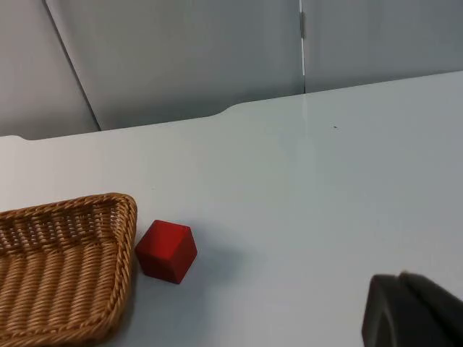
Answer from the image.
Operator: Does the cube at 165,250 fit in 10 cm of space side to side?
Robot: Yes
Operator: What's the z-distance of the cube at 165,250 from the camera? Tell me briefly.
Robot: From the lens, the cube at 165,250 is about 49.1 cm away.
